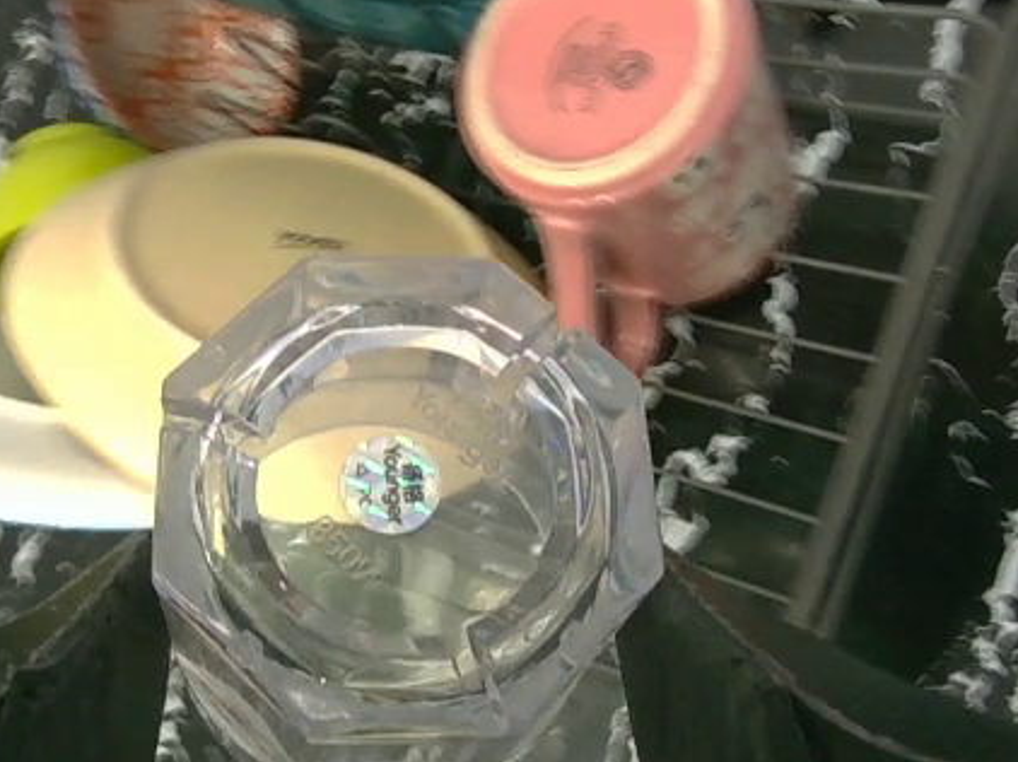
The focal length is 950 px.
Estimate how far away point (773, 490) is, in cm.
35.8
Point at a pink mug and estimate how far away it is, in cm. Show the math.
Location: (621, 104)
Opposite edges: (518, 200), (765, 69)
Size in the image = √((765 - 518)² + (200 - 69)²) = 280 px
Physical size ≈ 7.6 cm
Depth = focal length × physical size / size in the image = 950 × 7.6 / 280 = 25.8 cm
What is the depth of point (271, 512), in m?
0.114
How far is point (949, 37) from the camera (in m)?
0.357
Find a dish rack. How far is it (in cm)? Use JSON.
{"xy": [785, 387], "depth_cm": 36.3}
